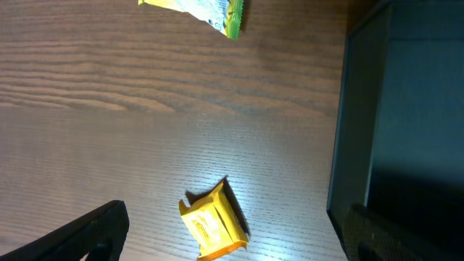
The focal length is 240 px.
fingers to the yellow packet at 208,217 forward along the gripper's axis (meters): 0.109
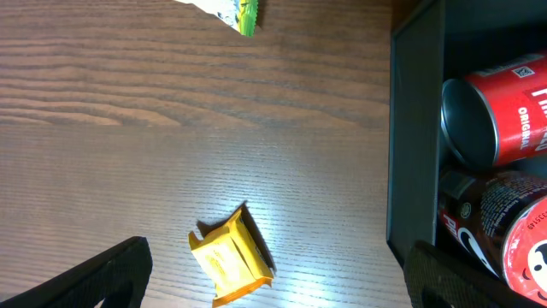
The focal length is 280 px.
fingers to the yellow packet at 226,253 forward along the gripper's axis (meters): 0.108
